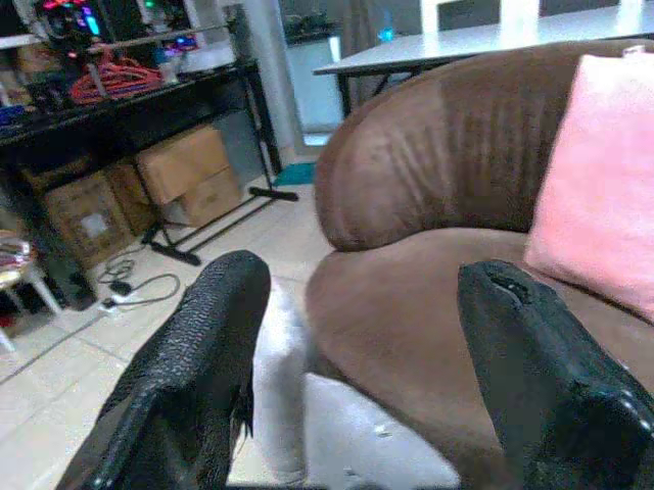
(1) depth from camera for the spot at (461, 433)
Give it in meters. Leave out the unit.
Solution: 0.550
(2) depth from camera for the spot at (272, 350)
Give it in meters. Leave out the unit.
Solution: 0.746
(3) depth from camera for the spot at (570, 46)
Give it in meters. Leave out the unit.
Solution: 0.840
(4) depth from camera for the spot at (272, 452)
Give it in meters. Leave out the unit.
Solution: 0.873
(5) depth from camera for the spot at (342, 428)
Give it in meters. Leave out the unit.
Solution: 0.585
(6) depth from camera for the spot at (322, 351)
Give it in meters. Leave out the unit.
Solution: 0.759
